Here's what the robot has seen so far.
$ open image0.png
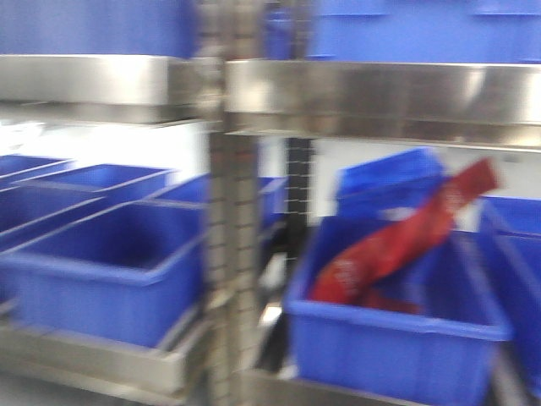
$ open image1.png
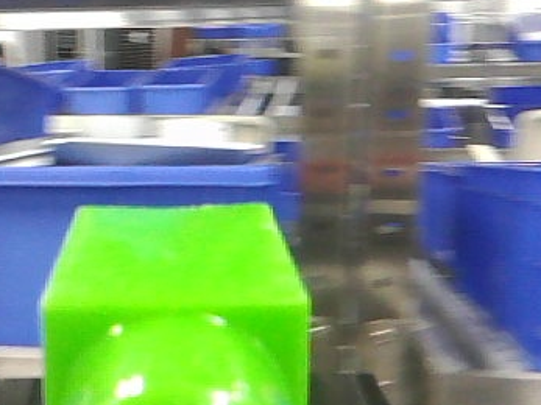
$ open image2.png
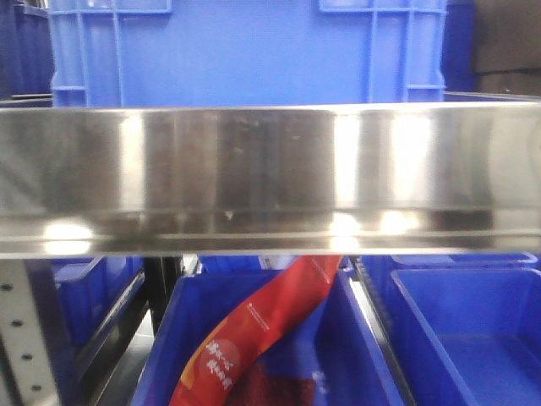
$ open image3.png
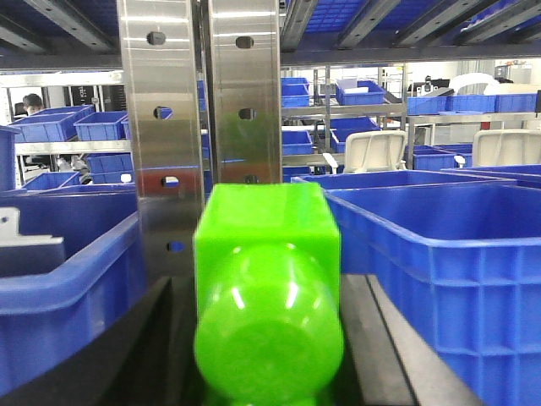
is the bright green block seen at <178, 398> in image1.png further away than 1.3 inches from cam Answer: yes
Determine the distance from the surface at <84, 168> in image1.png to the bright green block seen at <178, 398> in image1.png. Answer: Taking depth into account, the surface at <84, 168> in image1.png and the bright green block seen at <178, 398> in image1.png are 21.6 inches apart.
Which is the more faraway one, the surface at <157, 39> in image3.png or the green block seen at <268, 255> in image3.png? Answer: Of the surface at <157, 39> in image3.png and the green block seen at <268, 255> in image3.png, the more remote from the camera is the surface at <157, 39> in image3.png.
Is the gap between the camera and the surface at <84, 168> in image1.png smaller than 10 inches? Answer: no
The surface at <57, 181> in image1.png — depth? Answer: From where the picture was taken, the surface at <57, 181> in image1.png is about 23.4 inches away.
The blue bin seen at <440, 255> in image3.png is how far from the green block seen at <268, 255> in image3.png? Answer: Going straight from the green block seen at <268, 255> in image3.png to the blue bin seen at <440, 255> in image3.png covers 8.5 inches.
